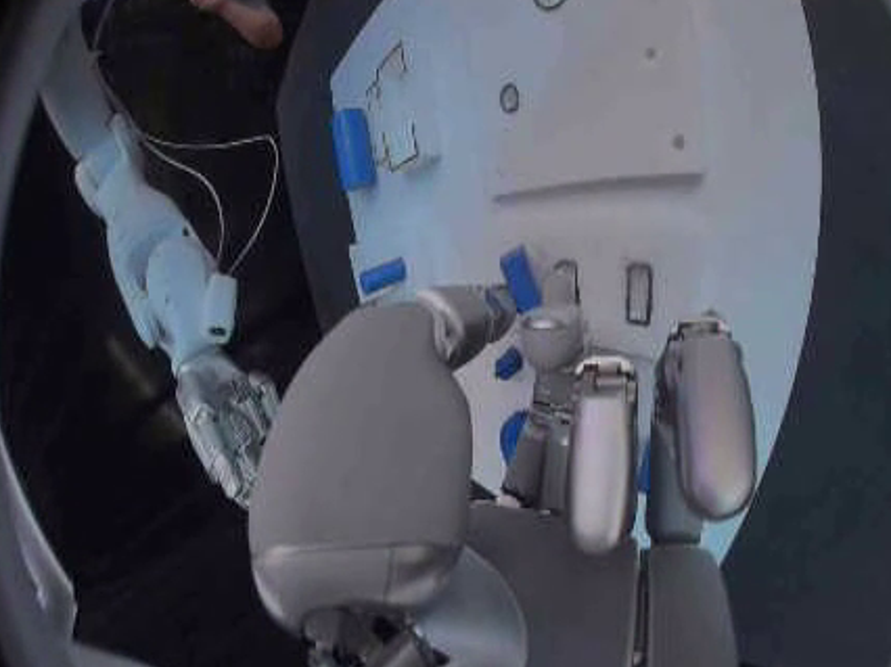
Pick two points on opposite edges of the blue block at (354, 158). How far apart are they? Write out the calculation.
Real size ~ 6.0 cm
Edges: (346, 109), (360, 189)
Size in the image = sqrt((360 - 346)**2 + (189 - 109)**2) = 81 px
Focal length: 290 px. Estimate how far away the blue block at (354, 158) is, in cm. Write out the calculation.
Distance = focal length * real size / size in the image = 290 * 6.0 / 81 = 21.5 cm
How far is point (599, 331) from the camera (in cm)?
14.0
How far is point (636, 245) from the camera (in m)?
0.116
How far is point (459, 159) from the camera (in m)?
0.168
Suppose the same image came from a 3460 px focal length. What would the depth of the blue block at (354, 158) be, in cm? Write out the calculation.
Distance = focal length * real size / size in the image = 3460 * 6.0 / 81 = 256.3 cm
